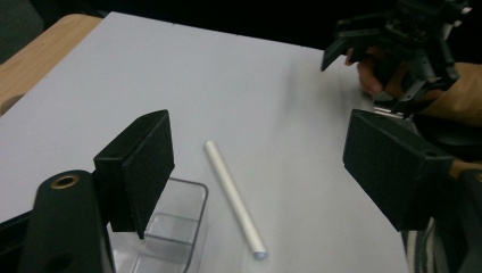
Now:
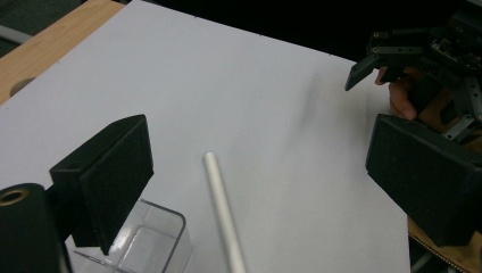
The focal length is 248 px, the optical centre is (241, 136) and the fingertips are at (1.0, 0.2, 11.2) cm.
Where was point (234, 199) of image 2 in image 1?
[238, 180]
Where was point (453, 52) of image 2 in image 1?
[403, 30]
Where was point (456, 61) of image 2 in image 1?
[406, 37]
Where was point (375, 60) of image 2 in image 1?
[343, 43]
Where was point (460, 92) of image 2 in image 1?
[413, 62]
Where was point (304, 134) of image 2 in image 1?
[289, 117]
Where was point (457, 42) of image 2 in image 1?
[405, 22]
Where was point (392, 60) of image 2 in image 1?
[357, 42]
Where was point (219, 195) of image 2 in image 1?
[225, 176]
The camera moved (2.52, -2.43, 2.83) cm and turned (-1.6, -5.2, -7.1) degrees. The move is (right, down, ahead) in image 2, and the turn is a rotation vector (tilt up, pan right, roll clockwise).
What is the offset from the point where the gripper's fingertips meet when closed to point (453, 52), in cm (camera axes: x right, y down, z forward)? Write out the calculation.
Match in image 1: (403, 30)
Lens distortion: small
Corrected for the turn = (403, 30) rotated by (1.6, 5.2, 7.1) degrees = (453, 38)
Parallax in y = 38 − 52 = -14 px
Pixels from centre = 38 − 136 = -98 px
Depth = (focal length × move down − pixels from centre × move ahead) / parallax = (248 × (-2.43) − (-98) × 2.83) / (-14) = (-602.64 − (-277.34)) / (-14) = -325.3 / (-14) = 23.2 cm
Right of the camera ≈ 20.1 cm
Down from the camera ≈ -8.0 cm
Offset = (right, down, depth) − fingertips = (20.1, -8.0, 23.2) − (1.0, 0.2, 11.2) = (19.1, -8.2, 12.0) cm
Between the fingers? no
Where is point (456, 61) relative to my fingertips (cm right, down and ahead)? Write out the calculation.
Match in image 1: (406, 37)
Lens distortion: small
Corrected for the turn = (406, 37) rotated by (1.6, 5.2, 7.1) degrees = (455, 46)
Parallax in y = 46 − 61 = -15 px
Pixels from centre = 46 − 136 = -90 px
Depth = (focal length × move down − pixels from centre × move ahead) / parallax = (248 × (-2.43) − (-90) × 2.83) / (-15) = (-602.64 − (-254.7)) / (-15) = -347.94 / (-15) = 23.2 cm
Right of the camera ≈ 20.4 cm
Down from the camera ≈ -7.1 cm
Offset = (right, down, depth) − fingertips = (20.4, -7.1, 23.2) − (1.0, 0.2, 11.2) = (19.4, -7.3, 12.0) cm
Between the fingers? no
